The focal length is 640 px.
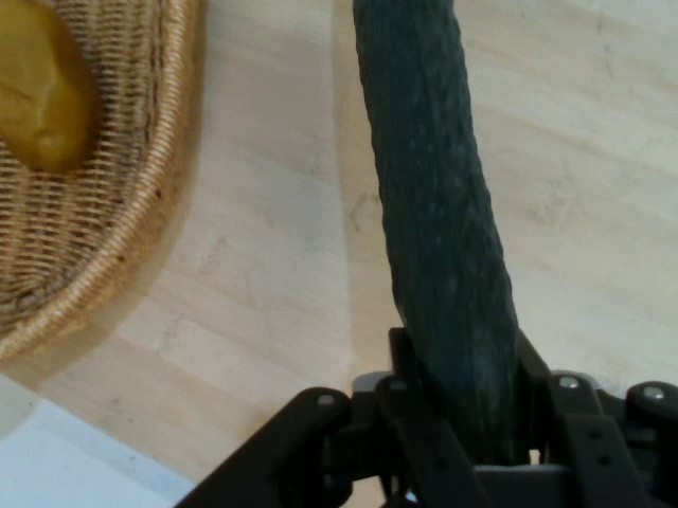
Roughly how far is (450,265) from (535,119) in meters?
0.21

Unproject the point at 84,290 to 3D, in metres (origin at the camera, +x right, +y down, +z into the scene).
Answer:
(-0.110, 0.016, 0.277)

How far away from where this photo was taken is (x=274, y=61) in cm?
36.3

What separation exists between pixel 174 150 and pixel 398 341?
18.2cm

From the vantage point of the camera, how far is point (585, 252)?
0.32m

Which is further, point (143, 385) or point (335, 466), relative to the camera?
point (143, 385)

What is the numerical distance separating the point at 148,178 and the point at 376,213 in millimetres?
117

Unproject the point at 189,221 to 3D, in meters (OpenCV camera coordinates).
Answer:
(-0.082, -0.017, 0.350)

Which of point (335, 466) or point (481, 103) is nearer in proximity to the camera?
point (335, 466)

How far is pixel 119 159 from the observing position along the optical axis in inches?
13.65

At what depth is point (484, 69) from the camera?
1.128ft

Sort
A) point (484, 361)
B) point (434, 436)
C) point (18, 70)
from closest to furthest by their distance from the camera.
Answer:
point (434, 436)
point (484, 361)
point (18, 70)

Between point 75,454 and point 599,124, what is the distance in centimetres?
31.6

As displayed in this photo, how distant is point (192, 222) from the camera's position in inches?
13.74

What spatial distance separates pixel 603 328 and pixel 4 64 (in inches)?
12.14

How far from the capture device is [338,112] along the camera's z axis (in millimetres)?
351

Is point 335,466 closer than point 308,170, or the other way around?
point 335,466

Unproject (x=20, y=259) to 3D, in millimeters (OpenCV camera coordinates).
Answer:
(-171, 4, 347)

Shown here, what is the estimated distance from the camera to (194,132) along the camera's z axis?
360 mm

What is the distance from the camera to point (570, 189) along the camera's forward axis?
323mm

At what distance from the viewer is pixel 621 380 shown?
0.30 metres

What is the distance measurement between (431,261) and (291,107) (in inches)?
8.90

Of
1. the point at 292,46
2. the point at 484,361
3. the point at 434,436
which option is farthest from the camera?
the point at 292,46
